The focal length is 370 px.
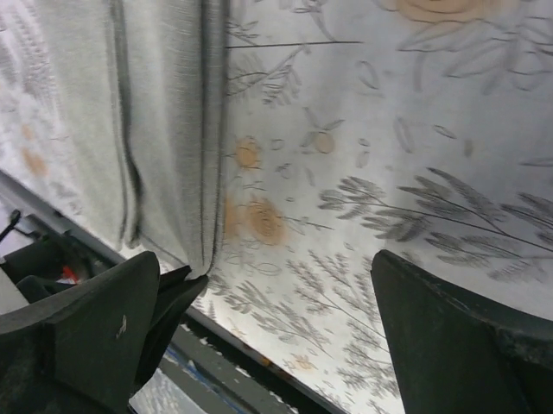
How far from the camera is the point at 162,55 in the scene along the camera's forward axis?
0.658 ft

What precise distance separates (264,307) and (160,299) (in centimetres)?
6.5

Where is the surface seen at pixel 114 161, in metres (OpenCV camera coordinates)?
(-0.124, -0.035, 0.282)

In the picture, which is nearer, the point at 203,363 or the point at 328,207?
the point at 328,207

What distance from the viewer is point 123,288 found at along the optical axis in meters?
0.110

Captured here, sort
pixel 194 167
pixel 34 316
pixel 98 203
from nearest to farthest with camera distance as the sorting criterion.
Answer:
1. pixel 34 316
2. pixel 194 167
3. pixel 98 203

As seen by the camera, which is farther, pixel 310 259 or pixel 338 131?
pixel 310 259

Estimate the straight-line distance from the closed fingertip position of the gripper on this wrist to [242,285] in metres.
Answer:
0.101

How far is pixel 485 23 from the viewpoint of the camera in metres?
0.104

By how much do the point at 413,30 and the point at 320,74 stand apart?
0.123ft

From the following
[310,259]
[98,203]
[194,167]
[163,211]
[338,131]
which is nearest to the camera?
[338,131]

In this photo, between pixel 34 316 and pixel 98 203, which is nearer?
pixel 34 316

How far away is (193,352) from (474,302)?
12.34 inches

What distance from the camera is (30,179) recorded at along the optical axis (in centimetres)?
48.6

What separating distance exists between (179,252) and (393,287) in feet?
0.637

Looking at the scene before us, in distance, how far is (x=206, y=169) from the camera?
0.699 ft

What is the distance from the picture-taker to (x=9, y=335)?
64mm

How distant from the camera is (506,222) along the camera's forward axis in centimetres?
12.2

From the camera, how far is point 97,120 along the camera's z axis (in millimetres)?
263

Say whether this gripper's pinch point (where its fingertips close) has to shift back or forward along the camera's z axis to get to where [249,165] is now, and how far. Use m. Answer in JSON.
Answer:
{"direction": "forward", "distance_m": 0.043}

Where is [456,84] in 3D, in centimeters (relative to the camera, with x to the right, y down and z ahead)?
(5.5, -3.8, 11.5)

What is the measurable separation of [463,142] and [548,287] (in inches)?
2.14

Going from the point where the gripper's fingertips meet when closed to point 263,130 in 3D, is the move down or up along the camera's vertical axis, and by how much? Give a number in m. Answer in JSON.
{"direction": "up", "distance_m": 0.056}

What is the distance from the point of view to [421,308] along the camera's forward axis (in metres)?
0.101

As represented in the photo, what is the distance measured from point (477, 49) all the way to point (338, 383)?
0.613 ft

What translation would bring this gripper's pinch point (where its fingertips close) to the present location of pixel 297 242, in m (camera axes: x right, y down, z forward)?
(0.015, -0.002, 0.043)

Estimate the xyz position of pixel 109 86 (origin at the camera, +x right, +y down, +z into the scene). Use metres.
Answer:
(-0.108, -0.078, 0.237)
